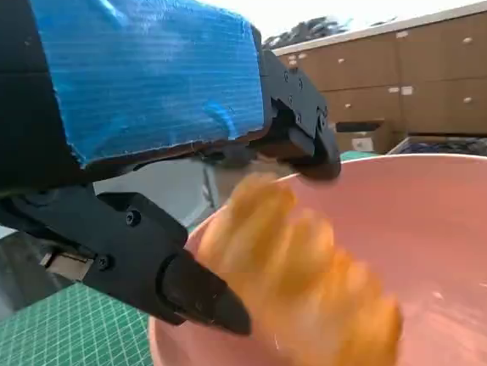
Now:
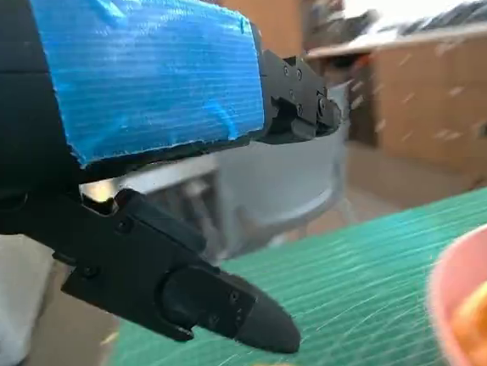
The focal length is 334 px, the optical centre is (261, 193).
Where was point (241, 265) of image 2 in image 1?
[67, 296]
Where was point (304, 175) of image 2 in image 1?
[173, 193]
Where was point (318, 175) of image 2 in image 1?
[188, 190]
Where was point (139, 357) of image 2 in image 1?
out of view
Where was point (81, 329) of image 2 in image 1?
out of view
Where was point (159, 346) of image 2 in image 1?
out of view
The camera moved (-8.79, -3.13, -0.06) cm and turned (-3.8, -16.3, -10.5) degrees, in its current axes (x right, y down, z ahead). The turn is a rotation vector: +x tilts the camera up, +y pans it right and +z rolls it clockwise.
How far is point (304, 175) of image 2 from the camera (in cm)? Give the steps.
Same point in image 1: (173, 193)
Lens distortion: small
Without the rotation = (173, 193) rotated by (3.8, 16.3, 10.5) degrees = (273, 164)
Shift in x = 273 − 304 = -31 px
Pixels from centre = 273 − 261 = 12 px
Depth = (focal length × move right − pixels from centre × move ahead) ÷ shift = (334 × (-8.79) − 12 × (-0.06)) ÷ (-31) = (-2935.86 − (-0.72)) ÷ (-31) = -2935.14 ÷ (-31) = 94.7 cm
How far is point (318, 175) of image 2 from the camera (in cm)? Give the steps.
Same point in image 1: (188, 190)
Lens distortion: small
Without the rotation = (188, 190) rotated by (3.8, 16.3, 10.5) degrees = (287, 164)
Shift in x = 287 − 318 = -31 px
Pixels from centre = 287 − 261 = 26 px
Depth = (focal length × move right − pixels from centre × move ahead) ÷ shift = (334 × (-8.79) − 26 × (-0.06)) ÷ (-31) = (-2935.86 − (-1.56)) ÷ (-31) = -2934.3 ÷ (-31) = 94.7 cm
